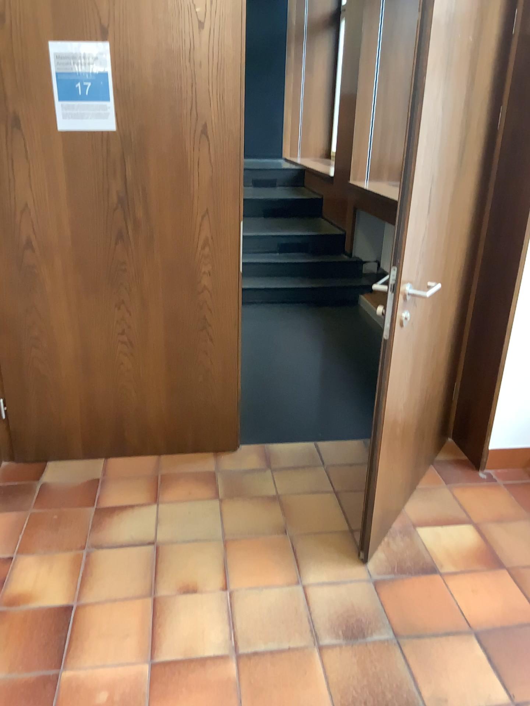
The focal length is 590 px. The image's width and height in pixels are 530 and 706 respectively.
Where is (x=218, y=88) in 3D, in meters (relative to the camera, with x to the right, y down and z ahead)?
(-0.17, -0.97, 2.21)

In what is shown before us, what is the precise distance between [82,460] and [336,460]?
1174 mm

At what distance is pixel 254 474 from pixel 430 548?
2.69 ft

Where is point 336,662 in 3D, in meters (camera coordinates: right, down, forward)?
(0.21, 0.93, 1.72)

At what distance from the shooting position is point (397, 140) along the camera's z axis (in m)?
1.62

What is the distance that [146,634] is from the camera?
5.88 ft

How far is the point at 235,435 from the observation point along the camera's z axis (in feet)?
9.15

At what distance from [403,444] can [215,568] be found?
82 cm

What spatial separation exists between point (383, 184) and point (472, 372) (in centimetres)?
131

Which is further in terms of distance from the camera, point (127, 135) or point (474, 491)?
point (474, 491)

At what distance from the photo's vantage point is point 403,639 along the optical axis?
1.80 metres

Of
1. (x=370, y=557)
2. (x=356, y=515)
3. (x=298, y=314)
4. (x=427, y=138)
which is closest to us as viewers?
(x=427, y=138)

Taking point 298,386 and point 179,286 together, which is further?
point 298,386

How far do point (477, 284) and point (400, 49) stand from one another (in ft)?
4.37

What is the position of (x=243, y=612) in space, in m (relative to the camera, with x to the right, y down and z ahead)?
(-0.07, 0.86, 1.88)

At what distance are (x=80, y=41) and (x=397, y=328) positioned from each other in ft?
4.95

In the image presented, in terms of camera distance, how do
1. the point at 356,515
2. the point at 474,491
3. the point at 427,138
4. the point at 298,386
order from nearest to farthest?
the point at 427,138, the point at 356,515, the point at 474,491, the point at 298,386

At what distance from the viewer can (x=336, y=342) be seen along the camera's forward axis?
13.2ft

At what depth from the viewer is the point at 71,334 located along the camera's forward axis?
2502mm

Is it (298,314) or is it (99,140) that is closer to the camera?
(99,140)

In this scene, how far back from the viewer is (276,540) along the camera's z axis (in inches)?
86.7

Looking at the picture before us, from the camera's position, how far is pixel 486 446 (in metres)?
2.69

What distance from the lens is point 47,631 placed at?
179 cm
